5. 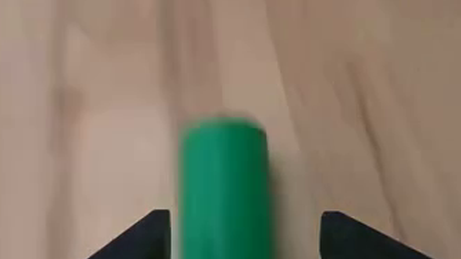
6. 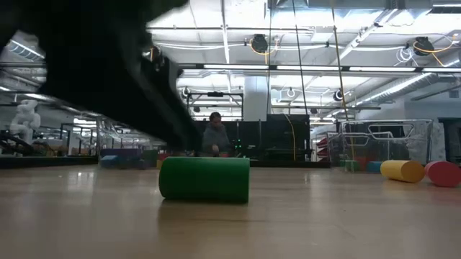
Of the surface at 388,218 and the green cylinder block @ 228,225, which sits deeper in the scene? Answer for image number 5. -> the surface at 388,218
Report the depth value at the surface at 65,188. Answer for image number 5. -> 6.6 inches
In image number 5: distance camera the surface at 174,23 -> 8.0 inches
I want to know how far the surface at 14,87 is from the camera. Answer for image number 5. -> 7.6 inches
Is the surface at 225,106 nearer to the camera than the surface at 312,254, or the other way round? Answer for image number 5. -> the surface at 312,254
